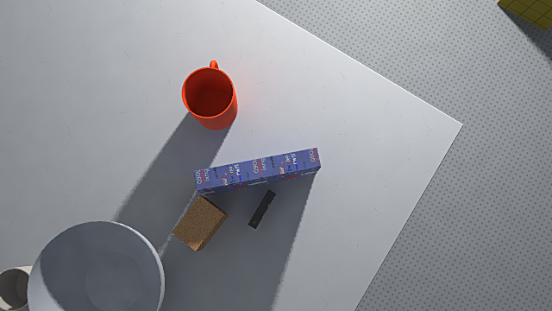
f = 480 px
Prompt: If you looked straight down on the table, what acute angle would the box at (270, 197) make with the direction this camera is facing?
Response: 31 degrees

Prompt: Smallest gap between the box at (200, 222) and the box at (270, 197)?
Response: 45 mm

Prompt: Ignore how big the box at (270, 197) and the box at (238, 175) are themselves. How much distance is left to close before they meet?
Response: 14 mm

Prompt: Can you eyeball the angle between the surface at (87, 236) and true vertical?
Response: 35 degrees

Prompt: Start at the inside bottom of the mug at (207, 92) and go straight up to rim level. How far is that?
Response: 121 mm

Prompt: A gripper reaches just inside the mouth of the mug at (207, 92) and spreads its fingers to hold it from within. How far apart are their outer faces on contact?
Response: 92 mm

